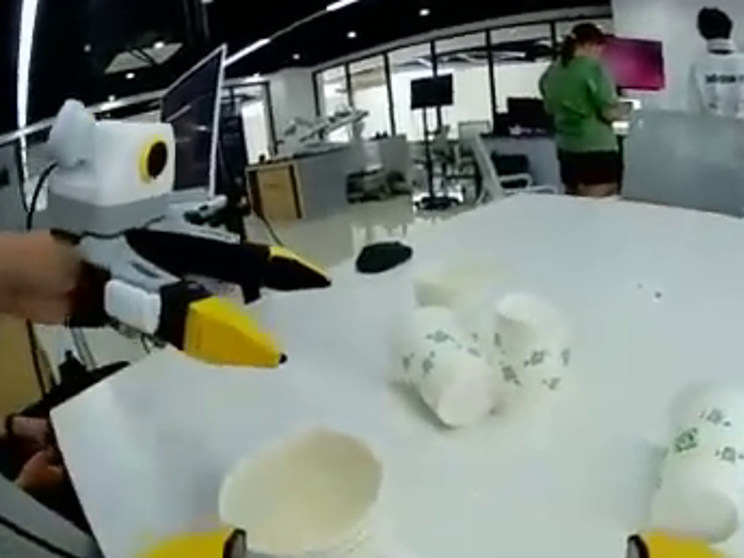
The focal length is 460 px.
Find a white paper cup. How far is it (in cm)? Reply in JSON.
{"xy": [528, 325], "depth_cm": 32.2}
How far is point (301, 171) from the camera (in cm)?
470.9
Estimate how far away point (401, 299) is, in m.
0.603
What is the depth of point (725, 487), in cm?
19.4
